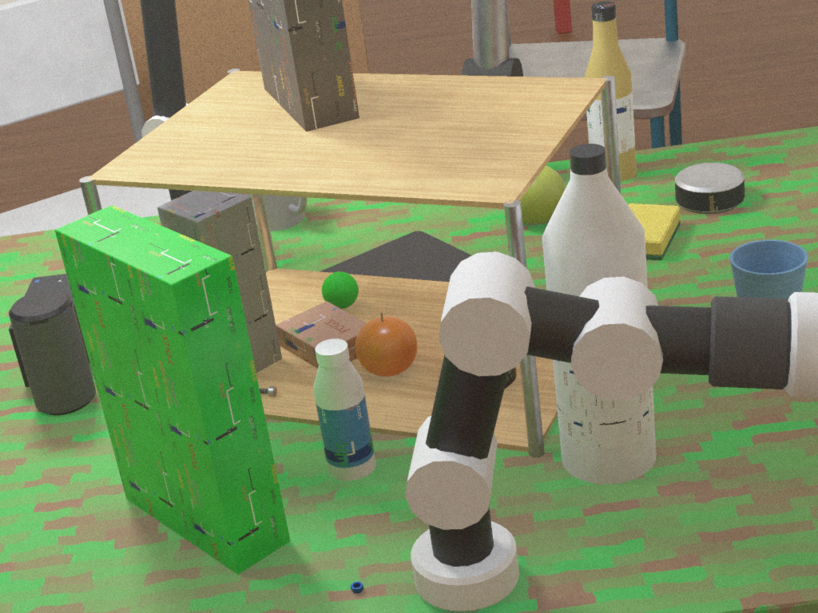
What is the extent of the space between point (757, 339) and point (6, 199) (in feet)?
11.065

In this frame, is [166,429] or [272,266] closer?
[166,429]

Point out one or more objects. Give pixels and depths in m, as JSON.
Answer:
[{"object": "box", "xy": [317, 330], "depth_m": 1.570}, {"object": "ball", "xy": [340, 290], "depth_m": 1.638}]

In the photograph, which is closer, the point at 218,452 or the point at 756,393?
the point at 218,452

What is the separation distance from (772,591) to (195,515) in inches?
19.64

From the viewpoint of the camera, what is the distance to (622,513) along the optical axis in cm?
127.3

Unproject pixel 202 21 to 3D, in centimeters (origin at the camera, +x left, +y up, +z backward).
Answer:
(43.5, 60.0, -303.3)

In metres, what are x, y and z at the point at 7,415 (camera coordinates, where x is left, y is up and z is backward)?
(0.434, -0.118, -1.557)

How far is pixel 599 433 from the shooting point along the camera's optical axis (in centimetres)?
128.8

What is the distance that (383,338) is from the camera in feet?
4.866

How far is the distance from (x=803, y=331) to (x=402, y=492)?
44.7 centimetres

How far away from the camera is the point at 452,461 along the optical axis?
111.8 centimetres

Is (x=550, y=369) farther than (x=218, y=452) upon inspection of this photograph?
Yes

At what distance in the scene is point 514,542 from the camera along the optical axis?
120.4 centimetres

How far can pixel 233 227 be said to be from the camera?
148.1 cm

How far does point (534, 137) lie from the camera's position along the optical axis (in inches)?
54.00

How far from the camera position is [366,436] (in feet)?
4.456

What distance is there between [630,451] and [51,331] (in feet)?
2.008
